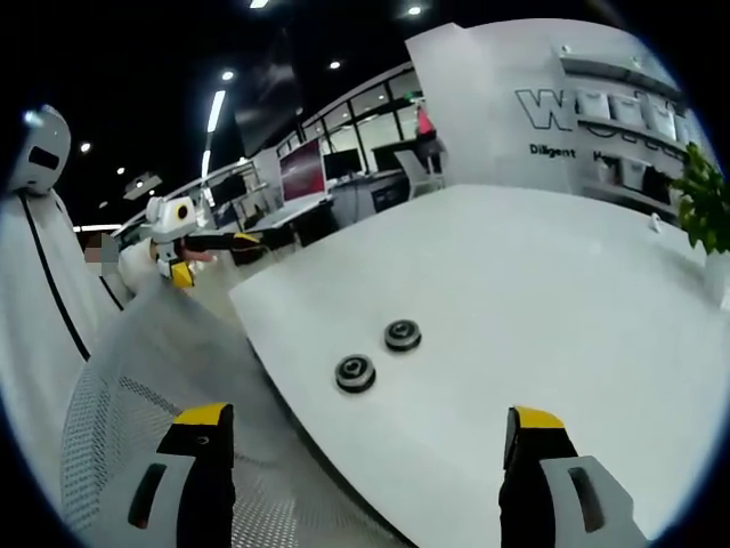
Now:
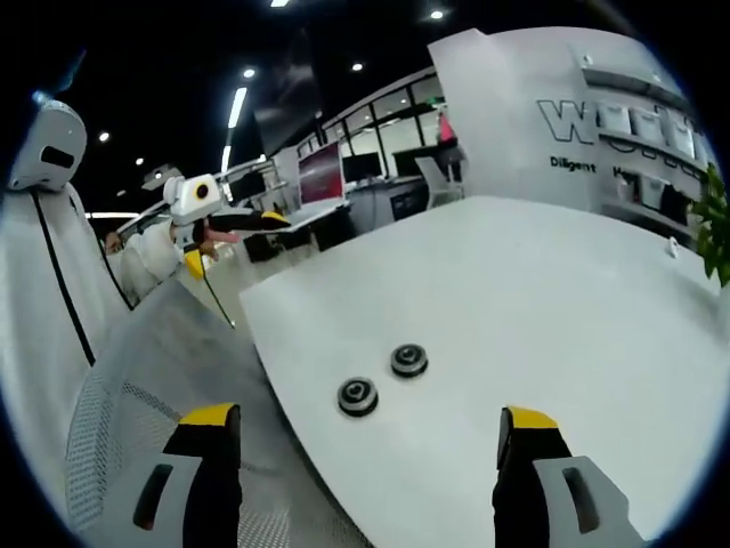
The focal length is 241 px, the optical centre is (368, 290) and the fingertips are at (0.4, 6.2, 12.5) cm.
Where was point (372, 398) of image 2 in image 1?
[370, 374]
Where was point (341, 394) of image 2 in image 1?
[338, 371]
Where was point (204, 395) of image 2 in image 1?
[199, 389]
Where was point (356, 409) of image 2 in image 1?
[354, 385]
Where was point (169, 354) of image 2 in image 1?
[162, 353]
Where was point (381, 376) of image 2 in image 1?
[376, 351]
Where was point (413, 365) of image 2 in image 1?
[406, 339]
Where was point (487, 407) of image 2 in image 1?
[481, 381]
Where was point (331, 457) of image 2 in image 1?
[334, 436]
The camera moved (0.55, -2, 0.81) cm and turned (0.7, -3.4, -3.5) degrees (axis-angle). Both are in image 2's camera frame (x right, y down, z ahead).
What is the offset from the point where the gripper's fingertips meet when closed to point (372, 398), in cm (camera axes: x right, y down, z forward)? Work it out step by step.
Same point in image 1: (370, 374)
Lens distortion: too large to triangulate
Depth ≈ 22.5 cm
Right of the camera ≈ 0.5 cm
Down from the camera ≈ 10.9 cm
From the fingertips = (right, down, depth) - fingertips = (0.5, 10.9, 22.5) - (0.4, 6.2, 12.5) = (0.1, 4.7, 10.0) cm
Would closing now pinch that exact spot? no
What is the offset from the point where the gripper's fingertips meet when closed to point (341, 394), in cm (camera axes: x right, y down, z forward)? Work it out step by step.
Same point in image 1: (338, 371)
Lens distortion: too large to triangulate
Depth ≈ 23.6 cm
Right of the camera ≈ -2.8 cm
Down from the camera ≈ 11.0 cm
From the fingertips = (right, down, depth) - fingertips = (-2.8, 11.0, 23.6) - (0.4, 6.2, 12.5) = (-3.2, 4.8, 11.1) cm
Would closing now pinch that exact spot? no
